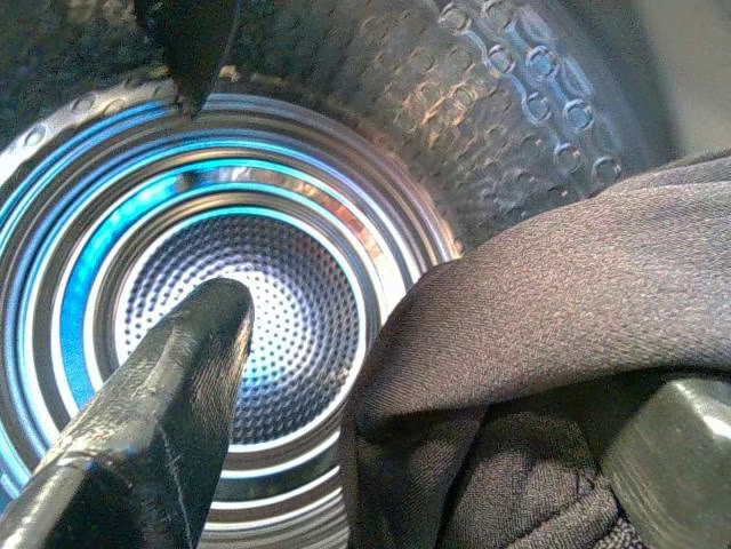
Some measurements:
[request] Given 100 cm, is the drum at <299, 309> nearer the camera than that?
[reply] yep
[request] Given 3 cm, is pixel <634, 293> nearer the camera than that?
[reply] nope
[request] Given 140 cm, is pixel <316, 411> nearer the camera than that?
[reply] yep
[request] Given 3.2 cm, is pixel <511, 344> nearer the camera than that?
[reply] nope
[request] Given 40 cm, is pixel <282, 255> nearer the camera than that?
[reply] nope
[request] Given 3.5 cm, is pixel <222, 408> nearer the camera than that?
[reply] nope
